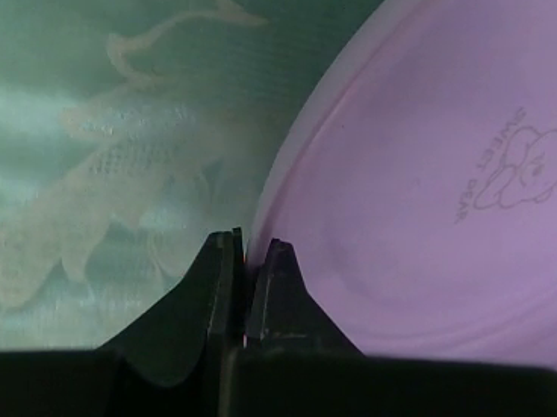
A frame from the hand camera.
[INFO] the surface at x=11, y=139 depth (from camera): 15.6cm
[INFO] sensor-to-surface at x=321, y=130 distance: 12.6cm
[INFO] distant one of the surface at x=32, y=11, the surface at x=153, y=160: the surface at x=153, y=160
